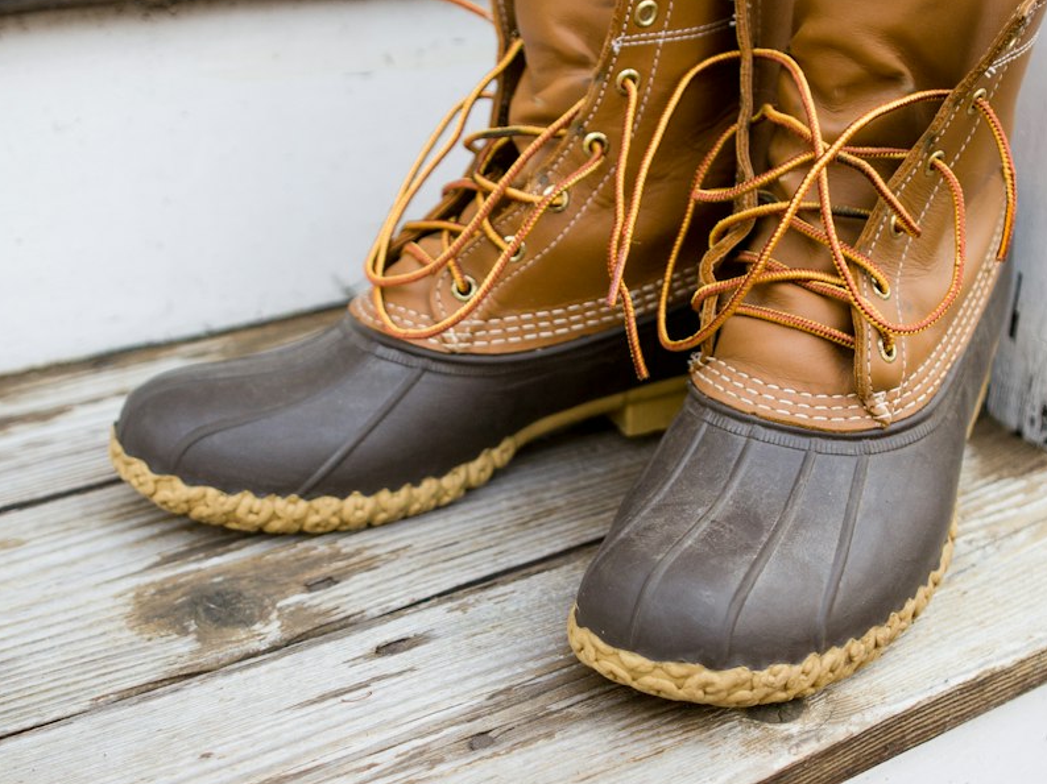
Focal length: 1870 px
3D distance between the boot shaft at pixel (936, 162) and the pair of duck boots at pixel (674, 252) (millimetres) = 101
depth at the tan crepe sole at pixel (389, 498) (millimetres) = 701
